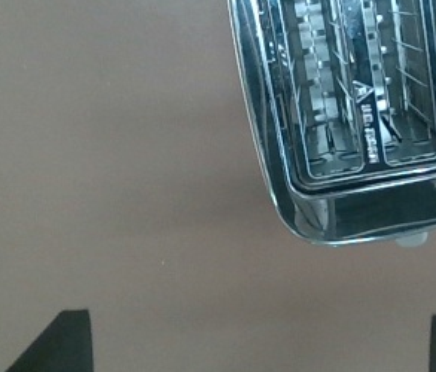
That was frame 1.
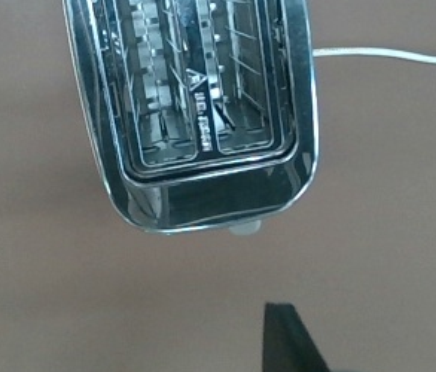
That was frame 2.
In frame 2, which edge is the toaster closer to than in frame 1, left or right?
left
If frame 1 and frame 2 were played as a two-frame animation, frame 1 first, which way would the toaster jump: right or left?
left
